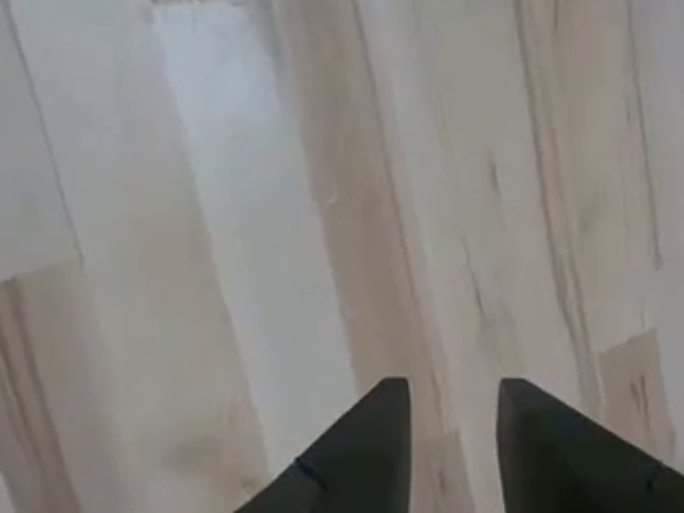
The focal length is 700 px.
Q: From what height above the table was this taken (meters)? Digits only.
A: 0.256
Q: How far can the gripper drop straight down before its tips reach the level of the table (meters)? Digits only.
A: 0.166
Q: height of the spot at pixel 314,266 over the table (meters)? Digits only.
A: 0.000
